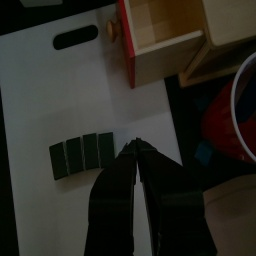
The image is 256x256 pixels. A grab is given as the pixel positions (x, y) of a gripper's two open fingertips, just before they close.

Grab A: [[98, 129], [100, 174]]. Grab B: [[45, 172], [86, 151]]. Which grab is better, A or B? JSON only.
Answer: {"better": "A", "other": "finger_hits_object"}

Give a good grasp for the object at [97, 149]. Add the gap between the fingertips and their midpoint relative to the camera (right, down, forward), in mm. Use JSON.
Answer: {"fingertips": [[83, 129], [90, 178]], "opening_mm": 60, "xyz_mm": [-67, 30, 249]}

